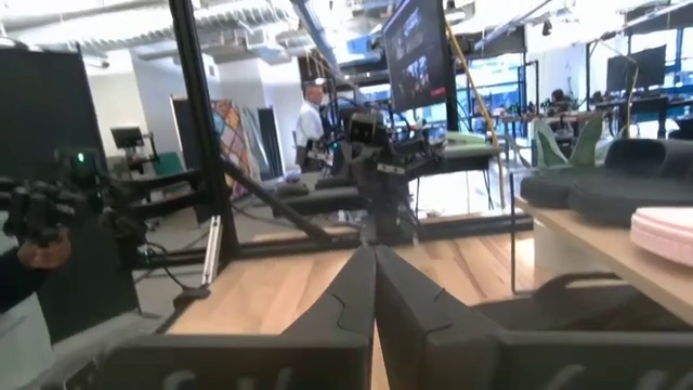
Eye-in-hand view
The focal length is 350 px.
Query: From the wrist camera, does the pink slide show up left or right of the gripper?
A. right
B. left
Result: A. right
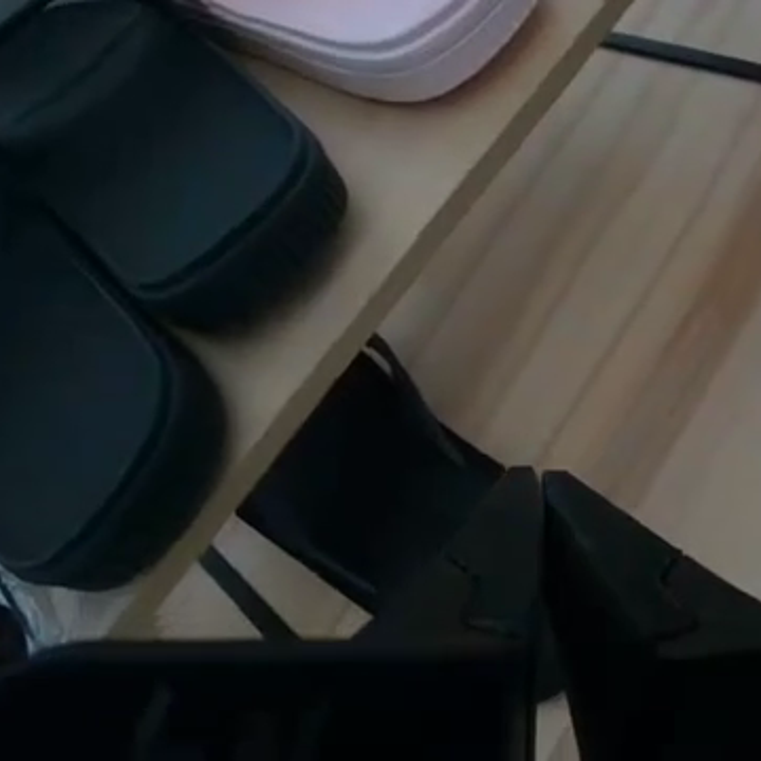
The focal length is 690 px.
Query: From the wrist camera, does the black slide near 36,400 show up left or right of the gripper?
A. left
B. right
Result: A. left
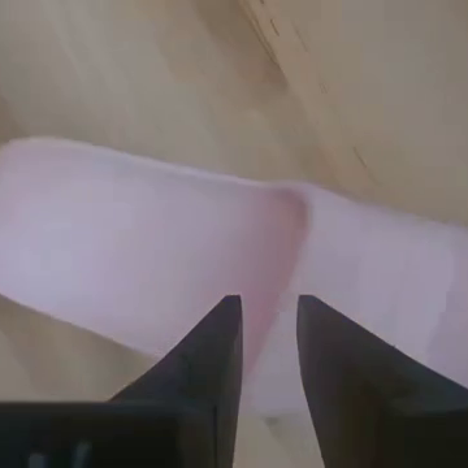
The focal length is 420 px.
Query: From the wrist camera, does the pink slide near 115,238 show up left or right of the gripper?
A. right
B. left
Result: B. left
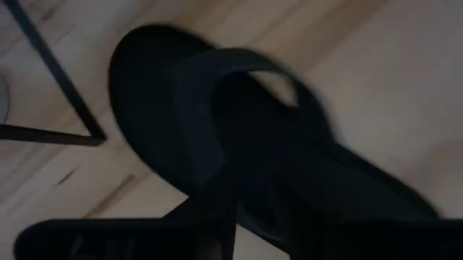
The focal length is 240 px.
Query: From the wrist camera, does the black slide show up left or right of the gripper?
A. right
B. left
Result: B. left
